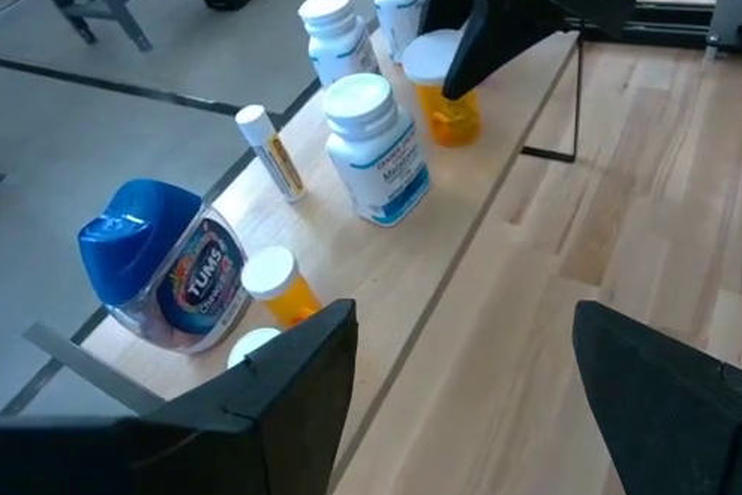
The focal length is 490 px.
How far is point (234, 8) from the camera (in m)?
3.046
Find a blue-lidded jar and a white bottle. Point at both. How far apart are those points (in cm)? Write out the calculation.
Blue-lidded jar: pixel (159, 266), depth ≈ 23.4 cm
White bottle: pixel (379, 149), depth ≈ 27.8 cm
Difference in the image plane ≈ 12.1 cm
Depth difference = 27.8 - 23.4 = 4.4 cm
Straight-line distance = sqrt(difference in the image plane^2 + depth difference^2) = sqrt(12.1^2 + 4.4^2) = 12.9 cm
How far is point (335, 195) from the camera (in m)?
0.339
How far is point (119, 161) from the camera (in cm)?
218.8
